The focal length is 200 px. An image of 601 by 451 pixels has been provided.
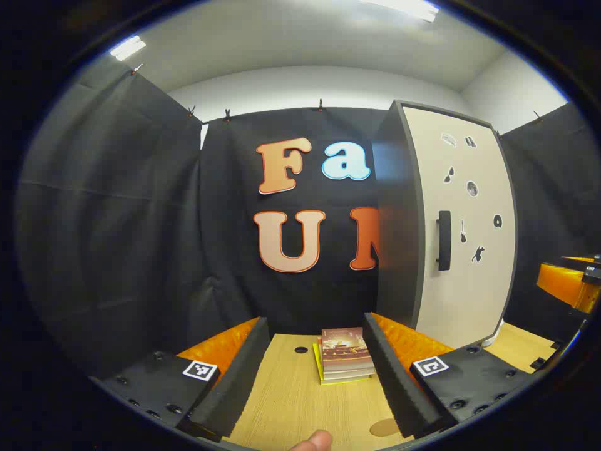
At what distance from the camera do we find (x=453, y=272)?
35.2cm

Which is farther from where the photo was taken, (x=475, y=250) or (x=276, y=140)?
(x=276, y=140)

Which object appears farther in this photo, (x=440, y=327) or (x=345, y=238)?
(x=345, y=238)

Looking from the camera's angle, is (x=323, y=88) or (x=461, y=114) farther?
(x=323, y=88)

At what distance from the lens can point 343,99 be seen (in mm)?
970

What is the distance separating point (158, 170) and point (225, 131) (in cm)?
49.3

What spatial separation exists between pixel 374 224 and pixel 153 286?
94.0 cm

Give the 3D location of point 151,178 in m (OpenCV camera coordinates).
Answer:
(-0.582, -0.205, 0.603)

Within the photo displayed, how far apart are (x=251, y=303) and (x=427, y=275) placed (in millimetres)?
822

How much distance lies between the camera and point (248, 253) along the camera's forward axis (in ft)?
3.03

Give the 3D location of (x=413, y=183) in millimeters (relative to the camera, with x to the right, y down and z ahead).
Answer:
(248, -109, 390)

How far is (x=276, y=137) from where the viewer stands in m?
0.96

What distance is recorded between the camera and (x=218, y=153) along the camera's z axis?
94.7 cm

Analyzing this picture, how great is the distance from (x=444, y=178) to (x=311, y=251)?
63.3 centimetres

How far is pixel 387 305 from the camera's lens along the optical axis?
567 millimetres

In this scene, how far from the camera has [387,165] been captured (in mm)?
576

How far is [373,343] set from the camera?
4.13 inches
